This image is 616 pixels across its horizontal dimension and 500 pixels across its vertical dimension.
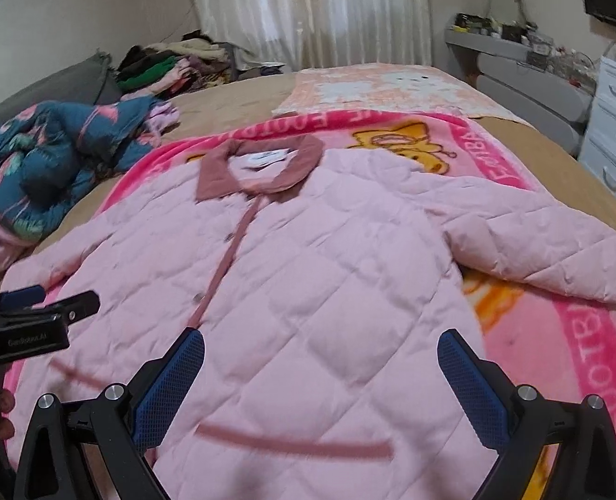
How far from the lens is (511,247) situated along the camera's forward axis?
0.247m

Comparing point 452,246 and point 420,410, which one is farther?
point 452,246

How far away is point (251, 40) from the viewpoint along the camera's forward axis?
209.1 centimetres

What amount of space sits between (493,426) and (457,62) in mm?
3092

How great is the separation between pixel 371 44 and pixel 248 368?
277.6cm

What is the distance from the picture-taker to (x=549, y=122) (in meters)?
0.990

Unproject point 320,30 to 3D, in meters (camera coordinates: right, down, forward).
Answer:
(0.084, -1.938, 1.974)

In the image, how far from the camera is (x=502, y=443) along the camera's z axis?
50 millimetres

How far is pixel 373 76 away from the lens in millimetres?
1088

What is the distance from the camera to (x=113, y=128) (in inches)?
26.99

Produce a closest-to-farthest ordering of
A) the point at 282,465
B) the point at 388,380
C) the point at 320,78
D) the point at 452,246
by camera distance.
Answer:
the point at 282,465 < the point at 388,380 < the point at 452,246 < the point at 320,78

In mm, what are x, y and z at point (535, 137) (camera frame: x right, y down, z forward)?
(591, -299, 530)

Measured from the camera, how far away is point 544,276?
229mm

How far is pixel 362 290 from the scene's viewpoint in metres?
0.230

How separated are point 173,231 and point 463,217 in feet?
1.229

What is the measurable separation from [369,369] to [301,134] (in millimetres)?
554

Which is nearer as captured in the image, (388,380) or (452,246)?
(388,380)

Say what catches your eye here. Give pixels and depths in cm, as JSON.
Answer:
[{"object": "pale patterned cloth", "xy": [389, 86], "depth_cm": 91.5}, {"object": "pink quilted jacket", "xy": [338, 272], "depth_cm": 25.1}]
